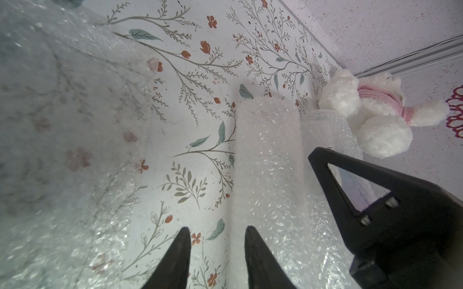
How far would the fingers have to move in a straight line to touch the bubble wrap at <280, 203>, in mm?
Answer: About 97 mm.
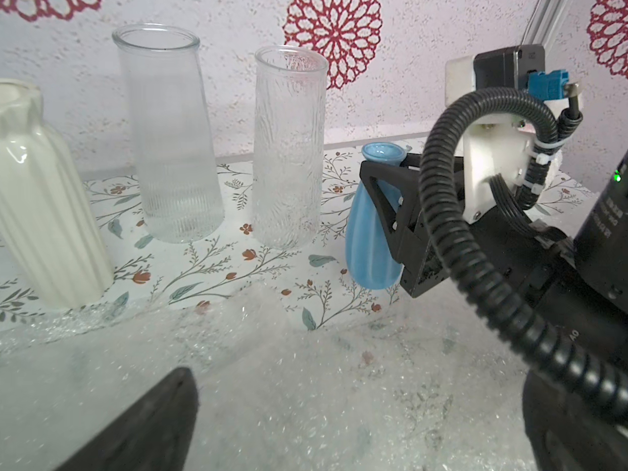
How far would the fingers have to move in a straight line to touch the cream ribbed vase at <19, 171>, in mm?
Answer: About 261 mm.
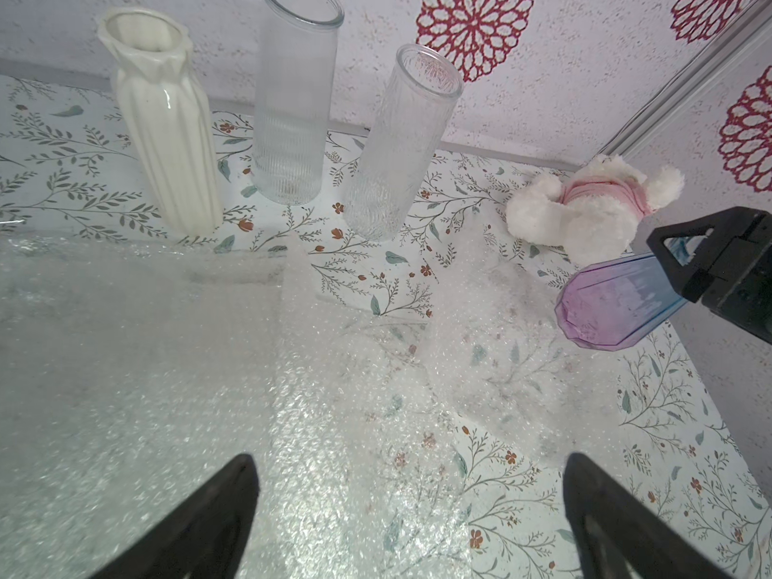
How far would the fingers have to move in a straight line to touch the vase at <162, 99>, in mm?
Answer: About 269 mm.
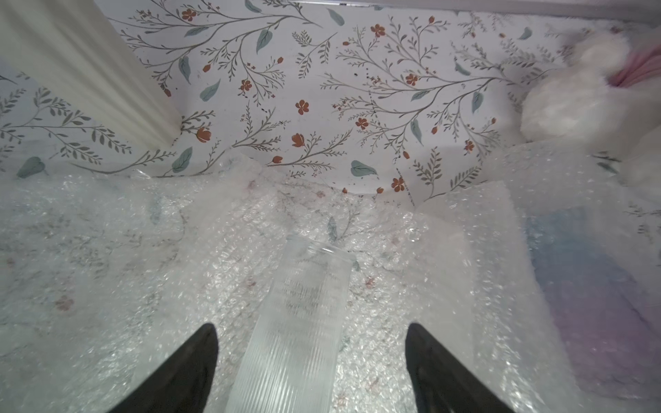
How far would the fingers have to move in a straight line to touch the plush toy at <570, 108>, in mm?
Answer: About 320 mm.
